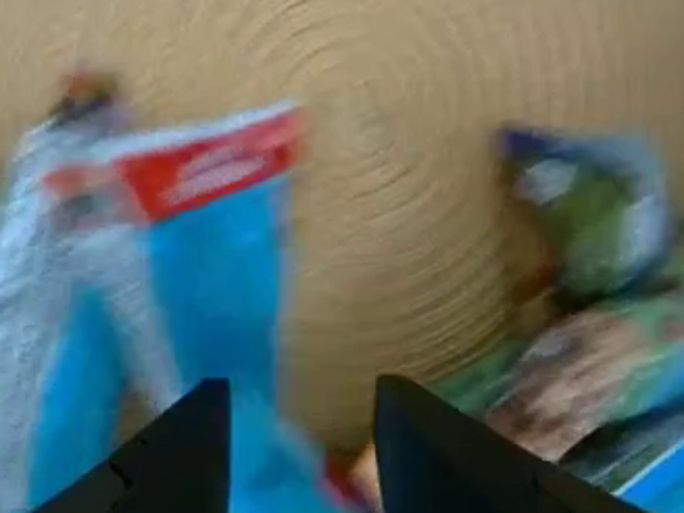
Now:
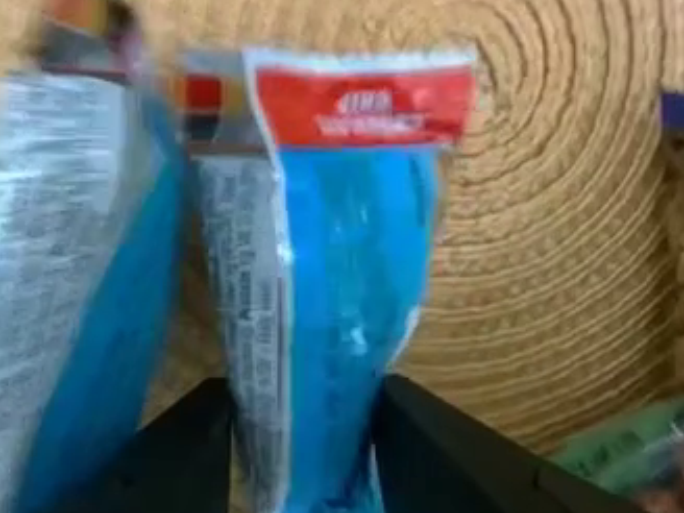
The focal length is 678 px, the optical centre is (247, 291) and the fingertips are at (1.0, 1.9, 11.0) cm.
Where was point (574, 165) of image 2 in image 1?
[436, 178]
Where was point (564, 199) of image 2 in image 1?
[431, 203]
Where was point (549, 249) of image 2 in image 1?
[423, 241]
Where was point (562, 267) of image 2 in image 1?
[433, 255]
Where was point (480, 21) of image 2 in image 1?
[362, 76]
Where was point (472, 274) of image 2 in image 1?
[368, 264]
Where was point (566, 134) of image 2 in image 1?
[431, 154]
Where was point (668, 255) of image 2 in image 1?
[510, 241]
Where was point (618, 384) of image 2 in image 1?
[480, 339]
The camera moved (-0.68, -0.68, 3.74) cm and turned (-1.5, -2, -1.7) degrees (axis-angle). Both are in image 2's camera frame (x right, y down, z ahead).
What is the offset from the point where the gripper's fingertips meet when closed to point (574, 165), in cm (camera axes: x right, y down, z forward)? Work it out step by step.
In image 1: (436, 178)
Lens distortion: small
Corrected for the turn = (436, 178) rotated by (1.5, 2, 1.7) degrees = (466, 164)
Disparity in x = 466 - 574 = -108 px
Pixels from centre = 466 - 247 = 219 px
Depth = (focal length · move right - pixels from centre · move ahead) / disparity = (678 · (-0.68) - 219 · 3.74) / (-108) = (-461.04 - 819.06) / (-108) = -1280.1 / (-108) = 11.9 cm
Right of the camera = (x - centre x) · depth / focal length = (574 - 247) · 11.9 / 678 = 5.7 cm
Down from the camera = (y - centre y) · depth / focal length = (165 - 291) · 11.9 / 678 = -2.2 cm
Offset = (right, down, depth) - fingertips = (5.7, -2.2, 11.9) - (1.0, 1.9, 11.0) = (4.7, -4.1, 0.9) cm
Between the fingers? no
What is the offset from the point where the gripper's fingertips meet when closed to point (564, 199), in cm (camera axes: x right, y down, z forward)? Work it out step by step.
In image 1: (431, 203)
Lens distortion: small
Corrected for the turn = (431, 203) rotated by (1.5, 2, 1.7) degrees = (460, 190)
Disparity in x = 460 - 564 = -104 px
Pixels from centre = 460 - 247 = 213 px
Depth = (focal length · move right - pixels from centre · move ahead) / disparity = (678 · (-0.68) - 213 · 3.74) / (-104) = (-461.04 - 796.62) / (-104) = -1257.66 / (-104) = 12.1 cm
Right of the camera = (x - centre x) · depth / focal length = (564 - 247) · 12.1 / 678 = 5.7 cm
Down from the camera = (y - centre y) · depth / focal length = (199 - 291) · 12.1 / 678 = -1.6 cm
Offset = (right, down, depth) - fingertips = (5.7, -1.6, 12.1) - (1.0, 1.9, 11.0) = (4.7, -3.5, 1.1) cm
Between the fingers? no
